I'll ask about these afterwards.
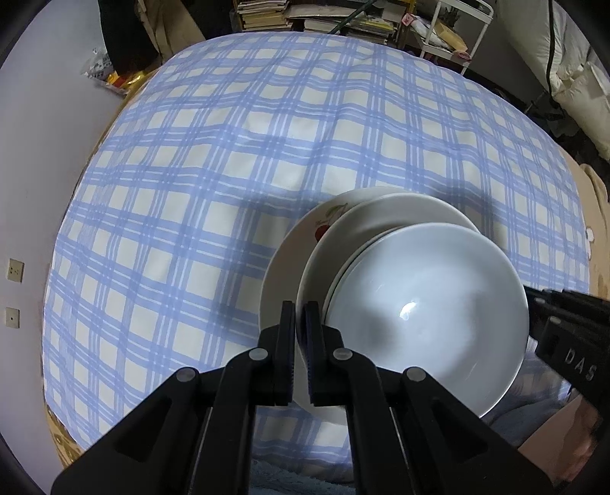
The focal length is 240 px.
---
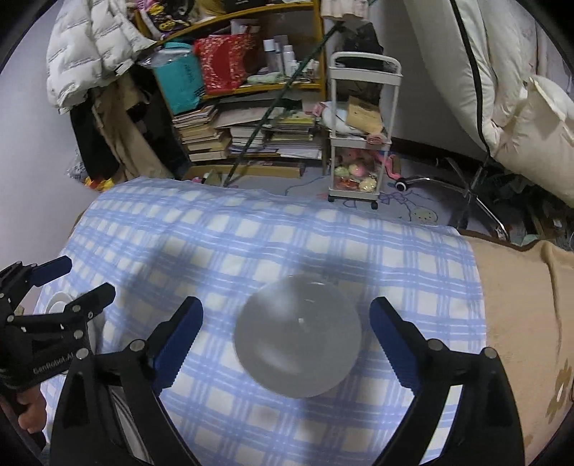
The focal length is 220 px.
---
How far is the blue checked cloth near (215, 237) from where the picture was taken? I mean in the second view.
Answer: approximately 30.6 cm
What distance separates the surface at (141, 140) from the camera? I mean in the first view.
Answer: approximately 23.3 cm
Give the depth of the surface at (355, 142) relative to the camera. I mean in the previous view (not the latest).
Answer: approximately 21.4 cm
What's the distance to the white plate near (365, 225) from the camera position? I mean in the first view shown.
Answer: approximately 12.7 cm
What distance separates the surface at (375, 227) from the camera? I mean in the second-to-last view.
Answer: approximately 12.9 cm
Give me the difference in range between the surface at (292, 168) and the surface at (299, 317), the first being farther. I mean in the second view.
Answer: approximately 74.6 cm
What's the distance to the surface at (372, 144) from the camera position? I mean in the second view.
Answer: approximately 61.7 cm
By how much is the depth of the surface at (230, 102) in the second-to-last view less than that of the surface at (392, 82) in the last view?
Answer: 19.1 cm
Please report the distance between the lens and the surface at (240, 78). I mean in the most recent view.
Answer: approximately 67.7 cm
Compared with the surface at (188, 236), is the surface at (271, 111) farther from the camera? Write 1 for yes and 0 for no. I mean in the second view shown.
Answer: 1
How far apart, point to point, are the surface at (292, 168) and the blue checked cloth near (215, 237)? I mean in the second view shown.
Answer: approximately 73.1 cm
